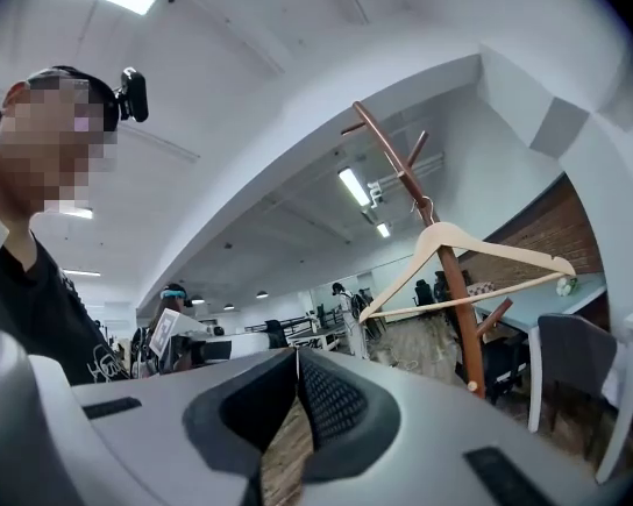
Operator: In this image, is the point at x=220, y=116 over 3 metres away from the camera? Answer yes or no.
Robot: No.
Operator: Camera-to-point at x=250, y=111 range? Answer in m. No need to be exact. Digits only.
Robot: 1.4
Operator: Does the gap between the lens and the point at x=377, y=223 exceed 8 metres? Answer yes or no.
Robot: No.
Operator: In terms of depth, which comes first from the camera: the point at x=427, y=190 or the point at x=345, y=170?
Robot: point at x=345, y=170
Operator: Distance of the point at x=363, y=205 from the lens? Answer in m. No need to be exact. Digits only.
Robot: 3.4
